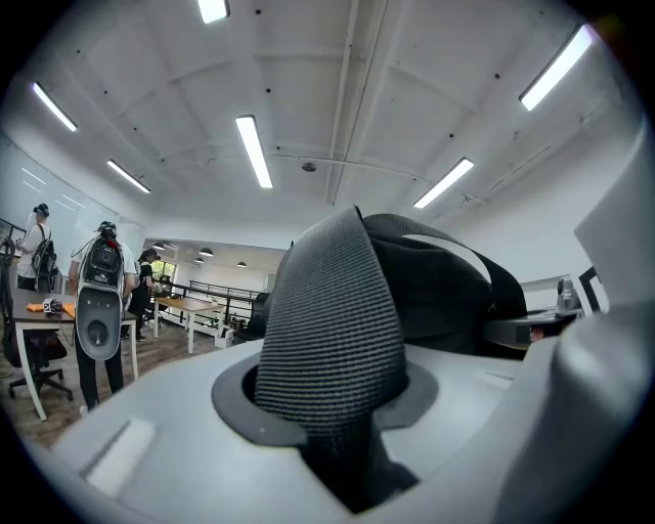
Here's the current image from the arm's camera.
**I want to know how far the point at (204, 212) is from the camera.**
3.45 meters

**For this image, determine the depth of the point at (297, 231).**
3.60 meters

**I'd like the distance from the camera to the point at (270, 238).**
3.49 meters

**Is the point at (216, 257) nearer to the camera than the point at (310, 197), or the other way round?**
The point at (310, 197)

